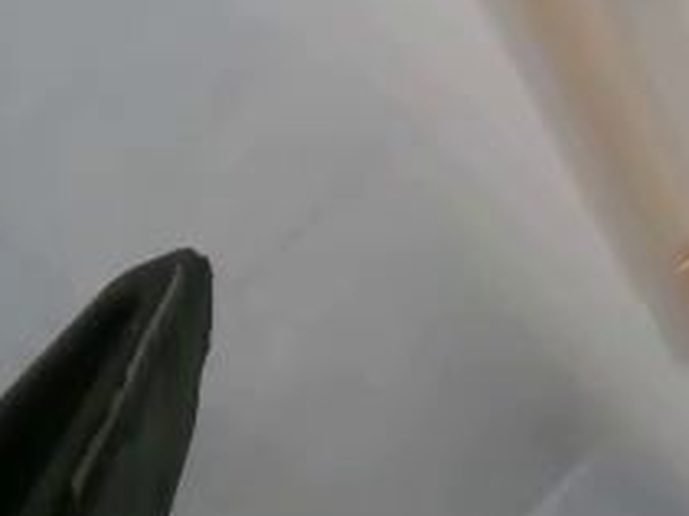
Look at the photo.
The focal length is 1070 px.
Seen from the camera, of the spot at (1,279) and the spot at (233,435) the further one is the spot at (233,435).
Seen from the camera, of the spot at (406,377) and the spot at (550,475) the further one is the spot at (550,475).
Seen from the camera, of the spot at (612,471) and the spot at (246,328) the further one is the spot at (612,471).
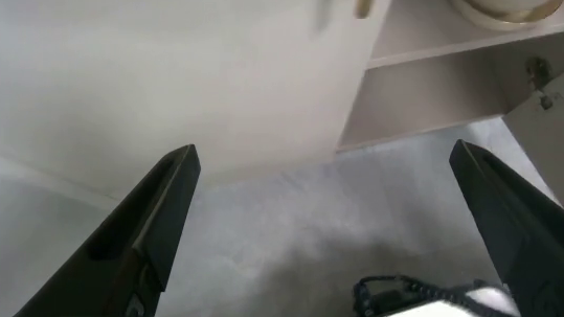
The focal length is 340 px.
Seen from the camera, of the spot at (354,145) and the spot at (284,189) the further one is the spot at (284,189).
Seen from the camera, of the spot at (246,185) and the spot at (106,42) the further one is the spot at (246,185).
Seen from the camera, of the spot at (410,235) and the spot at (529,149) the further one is the spot at (410,235).
